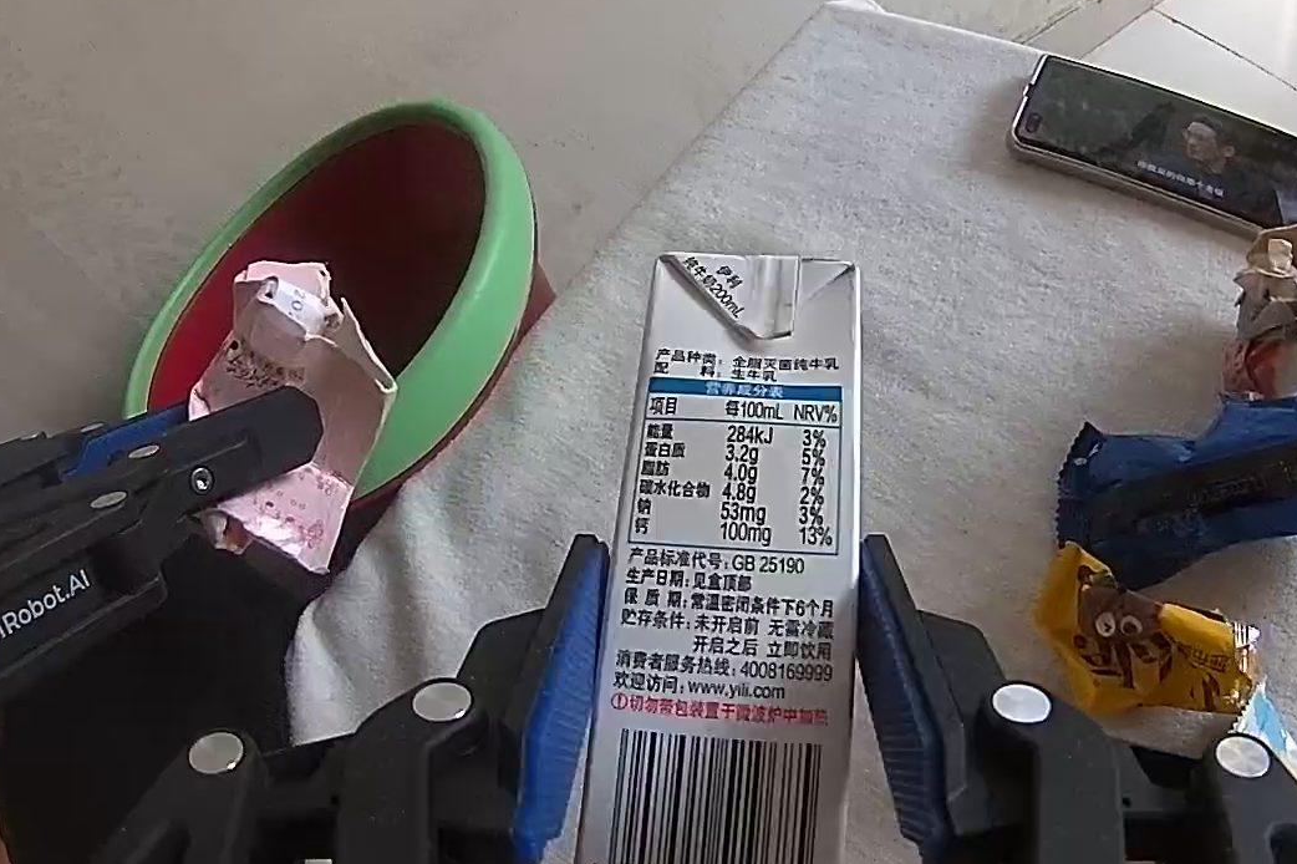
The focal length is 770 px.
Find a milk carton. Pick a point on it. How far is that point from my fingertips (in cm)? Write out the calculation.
Where the fingertips would meet: at (731, 584), depth ≈ 12.9 cm
Milk carton: at (736, 567), depth ≈ 11.0 cm
Forward = object depth - fingertip depth = 11.0 - 12.9 = -1.9 cm
Right of the fingertips ≈ 0.1 cm
Down from the fingertips ≈ -0.8 cm
Distance = √(forward² + right² + down²) = √((-1.9)² + 0.1² + (-0.8)²) = 2.1 cm
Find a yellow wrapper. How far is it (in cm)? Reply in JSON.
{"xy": [1140, 641], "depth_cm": 17.7}
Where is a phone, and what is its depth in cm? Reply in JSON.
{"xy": [1178, 146], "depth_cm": 28.6}
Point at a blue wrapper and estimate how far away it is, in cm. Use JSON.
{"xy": [1240, 473], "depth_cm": 17.7}
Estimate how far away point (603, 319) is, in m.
0.310
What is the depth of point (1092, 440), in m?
0.227
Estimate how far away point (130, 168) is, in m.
0.388
